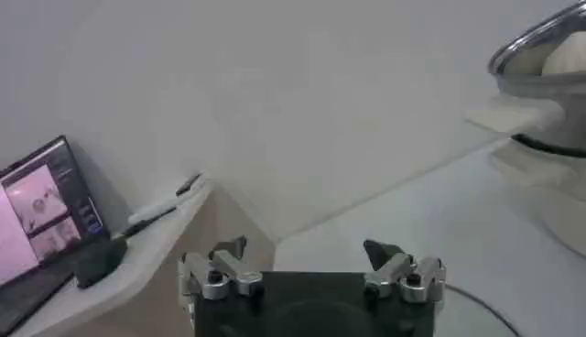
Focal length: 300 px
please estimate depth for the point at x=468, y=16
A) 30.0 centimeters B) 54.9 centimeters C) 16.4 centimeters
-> B
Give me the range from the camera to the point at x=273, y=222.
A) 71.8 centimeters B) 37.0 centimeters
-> A
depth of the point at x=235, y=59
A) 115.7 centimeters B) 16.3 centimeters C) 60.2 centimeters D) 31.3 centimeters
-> C
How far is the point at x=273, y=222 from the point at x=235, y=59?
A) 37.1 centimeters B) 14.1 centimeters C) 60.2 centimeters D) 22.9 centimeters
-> A
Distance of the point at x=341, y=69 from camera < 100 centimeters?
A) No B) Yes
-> B
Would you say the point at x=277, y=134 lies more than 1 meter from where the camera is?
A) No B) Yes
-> A
